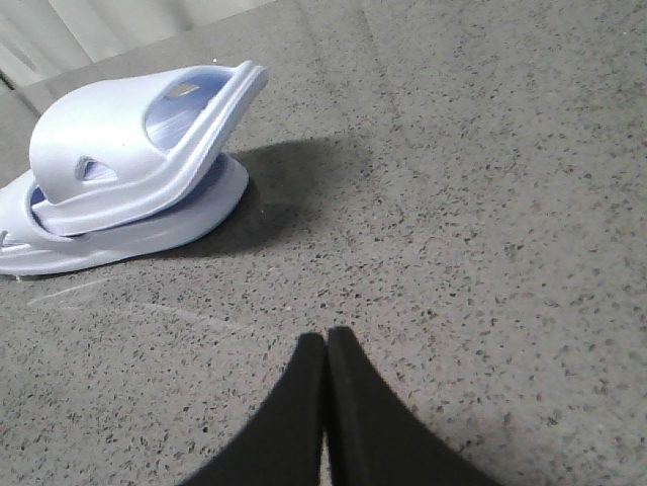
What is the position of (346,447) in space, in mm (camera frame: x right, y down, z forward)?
(3, 31, 72)

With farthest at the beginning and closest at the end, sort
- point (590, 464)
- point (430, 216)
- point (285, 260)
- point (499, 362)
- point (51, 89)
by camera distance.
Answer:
point (51, 89) → point (285, 260) → point (430, 216) → point (499, 362) → point (590, 464)

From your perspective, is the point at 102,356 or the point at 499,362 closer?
the point at 499,362

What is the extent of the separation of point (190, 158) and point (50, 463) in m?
0.16

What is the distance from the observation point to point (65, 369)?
0.28 meters

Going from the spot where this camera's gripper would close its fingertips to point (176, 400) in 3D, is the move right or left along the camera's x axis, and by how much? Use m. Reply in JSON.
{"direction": "left", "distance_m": 0.070}

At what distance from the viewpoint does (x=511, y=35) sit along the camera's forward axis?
0.33 meters

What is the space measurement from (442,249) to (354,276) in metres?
0.04

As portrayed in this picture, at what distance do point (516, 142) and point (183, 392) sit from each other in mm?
203

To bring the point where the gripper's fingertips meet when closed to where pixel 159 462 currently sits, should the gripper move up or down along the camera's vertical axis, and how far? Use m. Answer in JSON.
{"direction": "down", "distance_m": 0.064}

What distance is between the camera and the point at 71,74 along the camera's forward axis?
0.78 m

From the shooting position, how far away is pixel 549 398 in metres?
0.16

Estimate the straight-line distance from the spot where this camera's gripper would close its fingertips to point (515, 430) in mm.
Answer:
80

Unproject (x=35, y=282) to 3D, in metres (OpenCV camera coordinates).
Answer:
(-0.210, 0.036, 0.359)

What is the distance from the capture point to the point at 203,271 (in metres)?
0.29

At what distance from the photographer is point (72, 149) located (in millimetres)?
251

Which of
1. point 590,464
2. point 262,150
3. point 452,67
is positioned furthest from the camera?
point 262,150

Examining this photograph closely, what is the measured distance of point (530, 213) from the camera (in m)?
0.22

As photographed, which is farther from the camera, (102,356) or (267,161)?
(267,161)

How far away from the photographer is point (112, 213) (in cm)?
26.7

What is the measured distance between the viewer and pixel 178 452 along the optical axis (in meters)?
0.21

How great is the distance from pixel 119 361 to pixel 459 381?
7.04 inches

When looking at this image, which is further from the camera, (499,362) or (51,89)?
(51,89)

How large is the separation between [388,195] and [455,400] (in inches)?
4.73

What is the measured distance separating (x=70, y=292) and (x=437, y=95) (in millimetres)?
272

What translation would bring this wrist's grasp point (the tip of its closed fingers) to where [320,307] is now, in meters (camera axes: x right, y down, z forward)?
(-0.004, 0.003, 0.113)

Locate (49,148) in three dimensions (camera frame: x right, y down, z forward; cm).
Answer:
(-14.3, -4.3, 25.7)
